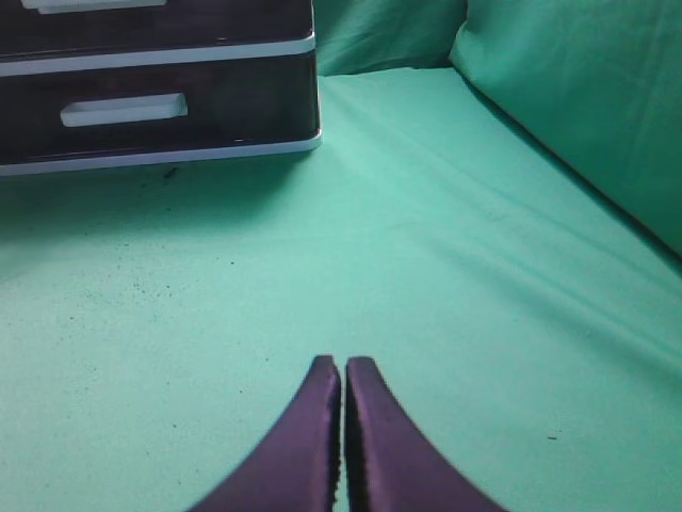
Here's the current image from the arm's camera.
### does the cabinet @ (310, 140) exceed 200 mm in distance from the camera
Write 1 for yes and 0 for no.
1

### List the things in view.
A dark drawer unit, green cloth, a few small dark specks, and the gripper's dark fingers.

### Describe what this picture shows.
A dark drawer unit with light handles and trim stands on a surface covered in green cloth, with the dark tips of a gripper at the bottom edge.

### please estimate depth for the spot at pixel (644, 245)
Answer in millimeters.
350

### Estimate the real-world distance between the spot at pixel (252, 474) and the cabinet @ (310, 140). Answer in millimeters.
431

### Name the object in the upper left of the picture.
A dark set of drawers

